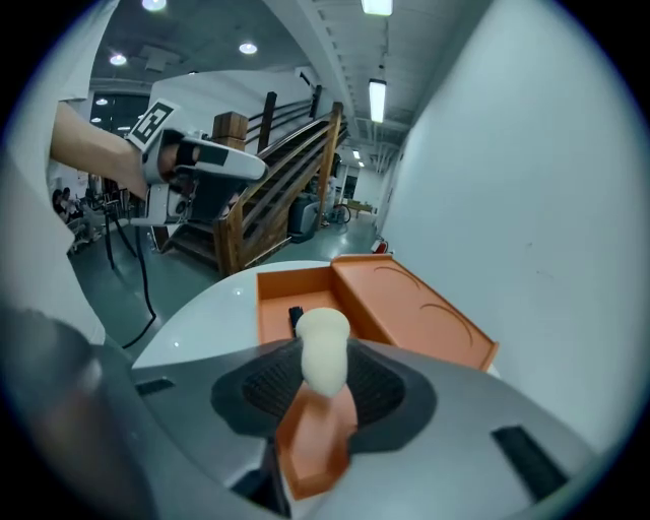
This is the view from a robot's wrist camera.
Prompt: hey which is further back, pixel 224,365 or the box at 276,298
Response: The box at 276,298.

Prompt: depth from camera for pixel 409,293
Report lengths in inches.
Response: About 8.4 in.

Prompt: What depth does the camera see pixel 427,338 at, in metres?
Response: About 0.142 m.

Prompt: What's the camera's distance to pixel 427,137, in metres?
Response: About 1.084 m.

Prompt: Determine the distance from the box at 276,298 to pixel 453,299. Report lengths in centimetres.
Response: About 55.1 cm.

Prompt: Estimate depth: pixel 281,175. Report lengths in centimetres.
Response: About 149.3 cm.

